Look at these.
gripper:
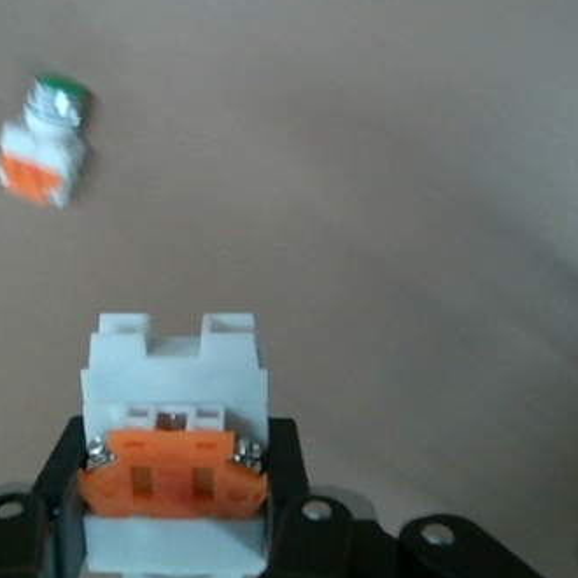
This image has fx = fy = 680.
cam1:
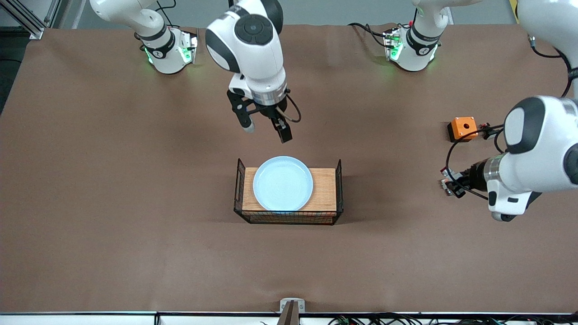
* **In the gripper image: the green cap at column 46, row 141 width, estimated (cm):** 4.5
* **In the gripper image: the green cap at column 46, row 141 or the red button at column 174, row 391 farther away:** green cap
